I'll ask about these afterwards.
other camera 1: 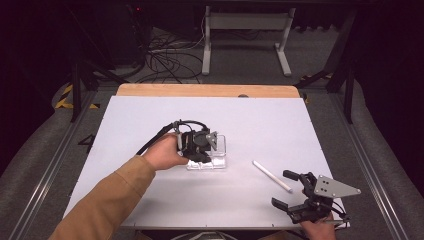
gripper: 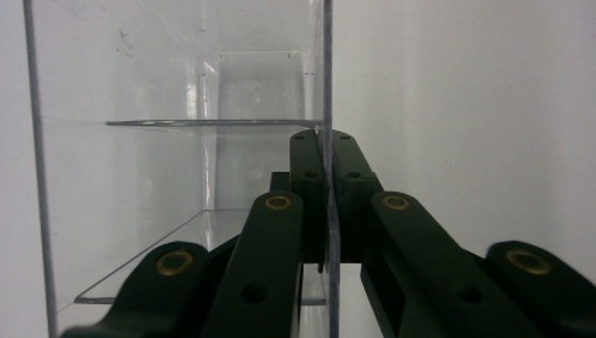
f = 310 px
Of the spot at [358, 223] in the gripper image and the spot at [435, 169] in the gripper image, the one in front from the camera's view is the spot at [358, 223] in the gripper image.
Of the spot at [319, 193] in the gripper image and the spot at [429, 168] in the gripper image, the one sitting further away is the spot at [429, 168] in the gripper image.
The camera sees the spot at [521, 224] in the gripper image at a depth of 16 cm.
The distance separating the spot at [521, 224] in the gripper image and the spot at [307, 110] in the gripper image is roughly 13 cm.
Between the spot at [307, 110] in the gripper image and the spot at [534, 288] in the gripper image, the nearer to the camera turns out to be the spot at [534, 288] in the gripper image.
